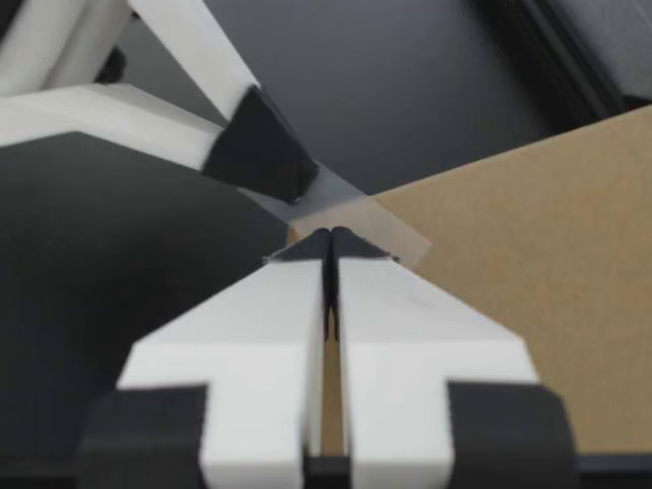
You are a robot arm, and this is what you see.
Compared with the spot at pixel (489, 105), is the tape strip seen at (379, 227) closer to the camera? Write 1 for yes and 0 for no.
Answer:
1
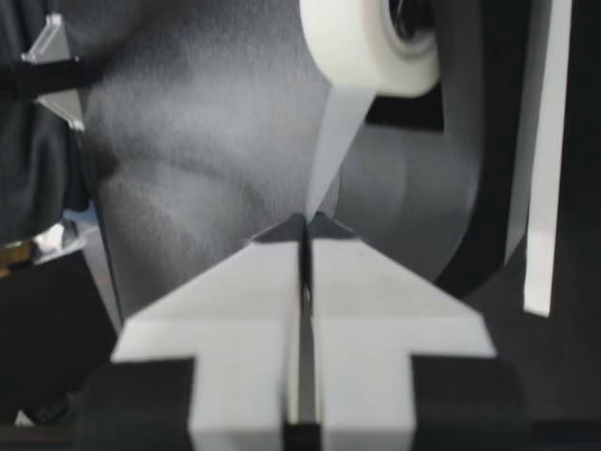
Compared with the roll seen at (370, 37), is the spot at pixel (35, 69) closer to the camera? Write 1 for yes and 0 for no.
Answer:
0
